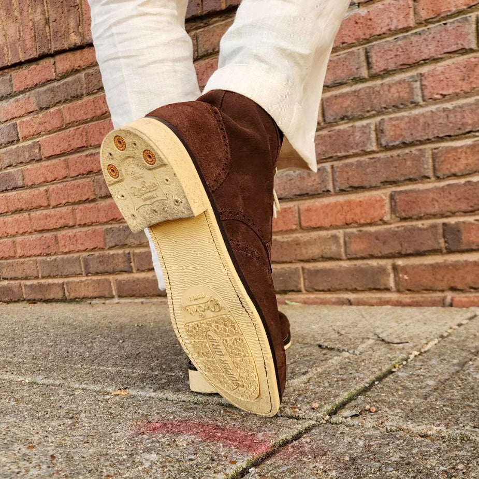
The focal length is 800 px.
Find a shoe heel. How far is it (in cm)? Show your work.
Pixel: (150, 175)
Edges: (117, 129), (182, 217)
Span in pixels = sqrt((182 - 117)^2 + (217 - 129)^2) = 109 px
Physical span ≈ 10.3 cm
Distance from the camera = focal length * physical span / span in pixels = 800 * 10.3 / 109 = 75.6 cm
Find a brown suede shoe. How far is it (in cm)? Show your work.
Pixel: (209, 232)
Edges: (178, 103), (253, 411)
Span in pixels = sqrt((253 - 178)^2 + (411 - 103)^2) = 317 px
Physical span ≈ 31.4 cm
Distance from the camera = focal length * physical span / span in pixels = 800 * 31.4 / 317 = 79.2 cm
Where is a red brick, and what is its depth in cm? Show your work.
Pixel: (422, 46)
Edges: (369, 61), (474, 29)
Span in pixels = sqrt((474 - 369)^2 + (61 - 29)^2) = 110 px
Physical span ≈ 17.6 cm
Distance from the camera = focal length * physical span / span in pixels = 800 * 17.6 / 110 = 128.0 cm
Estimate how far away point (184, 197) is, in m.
0.75
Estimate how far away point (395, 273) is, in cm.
135.1
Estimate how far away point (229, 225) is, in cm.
80.3
